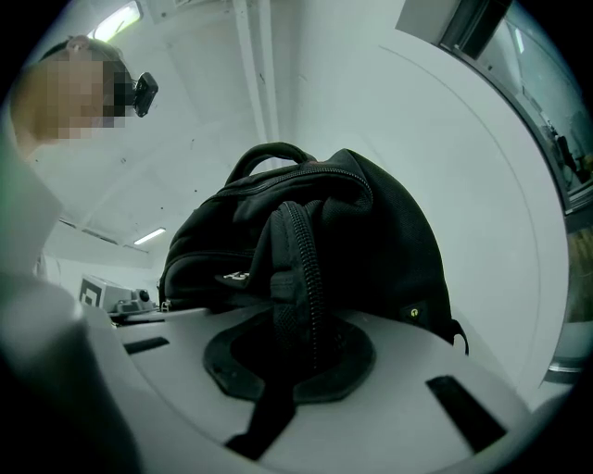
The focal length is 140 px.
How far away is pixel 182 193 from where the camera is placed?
8.286ft

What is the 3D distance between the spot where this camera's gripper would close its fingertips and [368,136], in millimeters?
895

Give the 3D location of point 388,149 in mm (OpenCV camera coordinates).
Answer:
(450, -415, 552)

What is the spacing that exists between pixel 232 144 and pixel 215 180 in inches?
38.14

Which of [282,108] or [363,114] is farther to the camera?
[282,108]

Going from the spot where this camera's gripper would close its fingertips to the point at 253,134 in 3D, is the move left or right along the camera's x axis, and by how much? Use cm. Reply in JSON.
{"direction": "left", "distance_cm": 71.8}

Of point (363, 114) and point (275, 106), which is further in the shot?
point (275, 106)

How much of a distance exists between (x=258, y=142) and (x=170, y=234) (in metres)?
3.31

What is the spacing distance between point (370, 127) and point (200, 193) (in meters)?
3.45

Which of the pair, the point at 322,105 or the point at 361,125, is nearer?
the point at 361,125

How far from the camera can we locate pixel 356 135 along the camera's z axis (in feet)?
2.36

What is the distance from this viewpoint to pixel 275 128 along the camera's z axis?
4.953 ft

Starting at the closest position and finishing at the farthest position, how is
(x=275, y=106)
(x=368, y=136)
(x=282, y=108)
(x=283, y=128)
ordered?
1. (x=368, y=136)
2. (x=275, y=106)
3. (x=282, y=108)
4. (x=283, y=128)

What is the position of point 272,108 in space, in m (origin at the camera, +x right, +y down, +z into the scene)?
(-0.265, -1.391, 1.234)

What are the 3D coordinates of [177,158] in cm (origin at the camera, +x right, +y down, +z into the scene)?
(-199.3, -126.0, 174.6)

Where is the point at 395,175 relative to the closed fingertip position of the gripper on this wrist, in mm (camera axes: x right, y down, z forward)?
(497, -346, 479)

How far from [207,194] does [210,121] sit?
1868mm

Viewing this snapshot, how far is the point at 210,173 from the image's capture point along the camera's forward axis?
7.967ft

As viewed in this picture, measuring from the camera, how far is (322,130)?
41.71 inches

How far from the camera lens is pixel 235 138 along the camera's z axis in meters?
1.94

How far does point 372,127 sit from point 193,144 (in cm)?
246.3

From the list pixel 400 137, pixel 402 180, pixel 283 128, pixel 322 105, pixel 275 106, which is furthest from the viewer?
pixel 283 128

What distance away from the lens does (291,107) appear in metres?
1.48

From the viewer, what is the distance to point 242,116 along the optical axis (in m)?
1.61

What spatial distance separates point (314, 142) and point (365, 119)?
2.664ft

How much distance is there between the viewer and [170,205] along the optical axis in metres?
2.65
